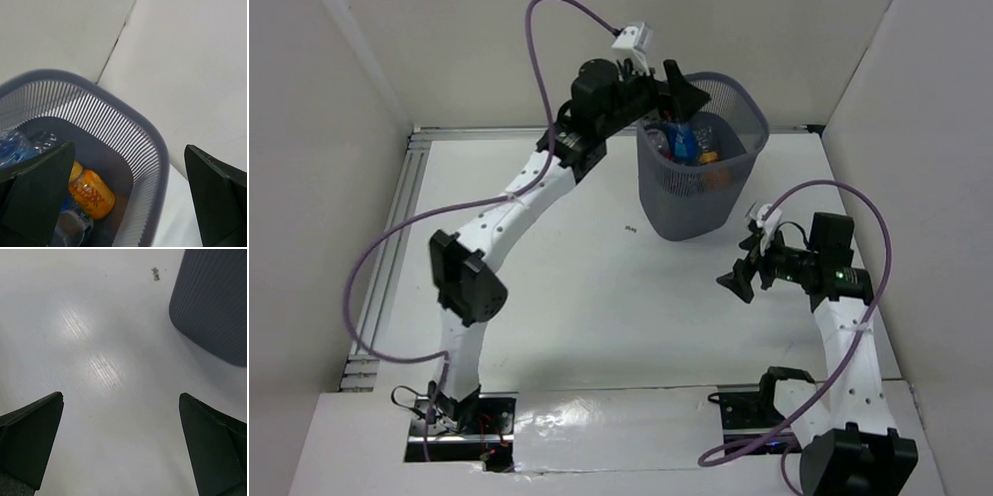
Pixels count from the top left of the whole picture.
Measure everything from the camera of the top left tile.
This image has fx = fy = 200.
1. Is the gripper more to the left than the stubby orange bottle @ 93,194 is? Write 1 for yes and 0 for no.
0
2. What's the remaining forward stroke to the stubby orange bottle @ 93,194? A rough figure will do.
Roughly 0.06 m ahead of the tips.
